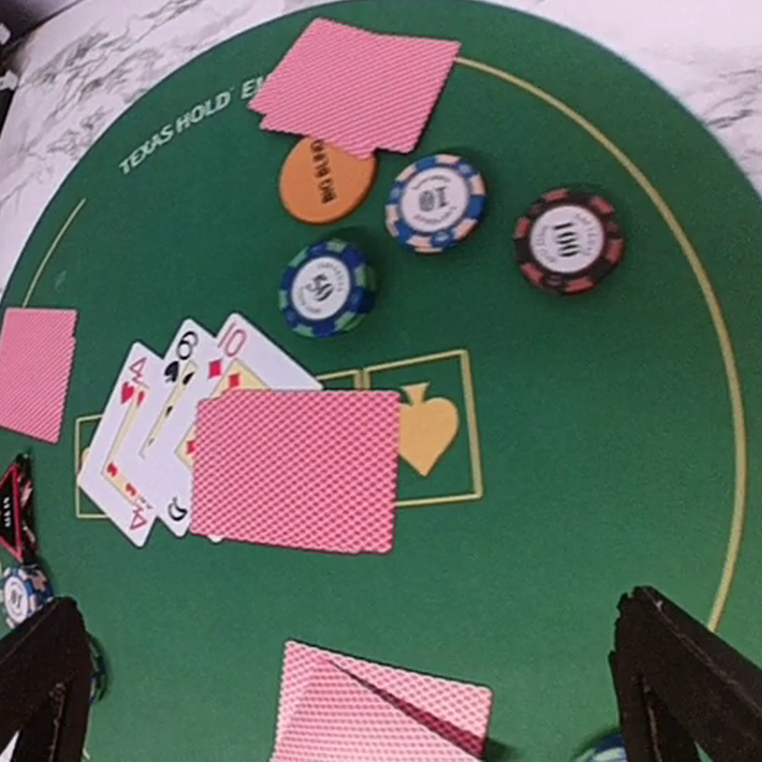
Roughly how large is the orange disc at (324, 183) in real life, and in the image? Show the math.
Actual span ≈ 3.7 cm
Edge pixels: (312, 224), (335, 148)
Span in pixels = sqrt((335 - 312)^2 + (224 - 148)^2) = 79 px
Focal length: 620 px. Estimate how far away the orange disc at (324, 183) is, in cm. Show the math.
Depth = focal length * actual span / span in pixels = 620 * 3.7 / 79 = 29.0 cm
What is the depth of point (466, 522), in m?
0.216
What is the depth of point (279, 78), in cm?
30.8
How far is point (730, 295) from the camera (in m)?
0.189
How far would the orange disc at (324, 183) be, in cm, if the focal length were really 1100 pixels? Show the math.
Depth = focal length * actual span / span in pixels = 1100 * 3.7 / 79 = 51.5 cm
